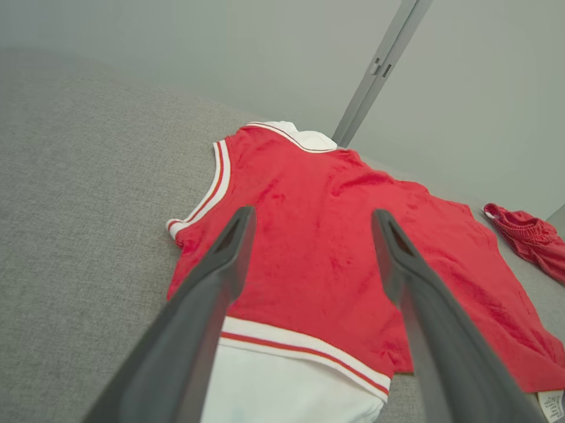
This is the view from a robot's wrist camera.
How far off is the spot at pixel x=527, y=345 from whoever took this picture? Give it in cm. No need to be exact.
About 27 cm.

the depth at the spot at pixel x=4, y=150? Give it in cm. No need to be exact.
About 22 cm.

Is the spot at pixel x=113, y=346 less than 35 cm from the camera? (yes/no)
yes

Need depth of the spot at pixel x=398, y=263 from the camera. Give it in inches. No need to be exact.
Somewhere near 3 in.

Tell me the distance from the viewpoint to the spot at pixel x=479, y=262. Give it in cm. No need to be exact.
35 cm from the camera.

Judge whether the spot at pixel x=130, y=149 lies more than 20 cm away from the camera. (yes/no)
yes

